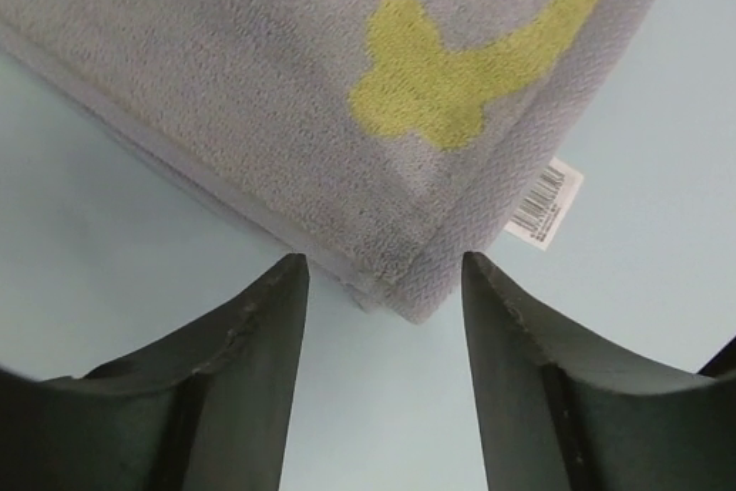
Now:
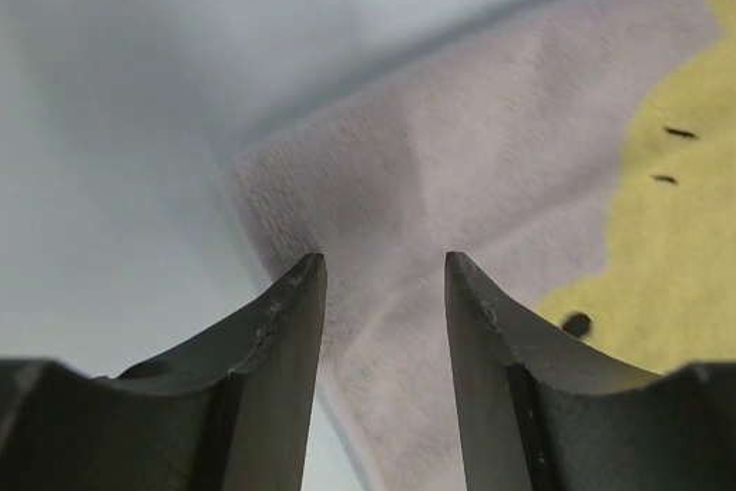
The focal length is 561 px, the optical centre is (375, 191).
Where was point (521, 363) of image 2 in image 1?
on the gripper
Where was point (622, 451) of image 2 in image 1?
on the gripper
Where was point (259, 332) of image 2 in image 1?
on the gripper
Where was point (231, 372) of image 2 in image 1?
on the gripper
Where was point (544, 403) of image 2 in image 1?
on the gripper
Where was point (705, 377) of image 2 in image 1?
on the gripper
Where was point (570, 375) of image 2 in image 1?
on the gripper
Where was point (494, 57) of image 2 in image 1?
out of view
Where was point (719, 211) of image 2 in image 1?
out of view
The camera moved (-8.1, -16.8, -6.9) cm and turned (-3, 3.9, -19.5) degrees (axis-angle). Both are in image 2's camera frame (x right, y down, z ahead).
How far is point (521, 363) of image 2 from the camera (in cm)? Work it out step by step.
Same point in image 1: it moves with the camera, so can't triangulate
Depth ~ 7.6 cm
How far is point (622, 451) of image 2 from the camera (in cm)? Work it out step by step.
Same point in image 1: it moves with the camera, so can't triangulate
Depth ~ 4.4 cm
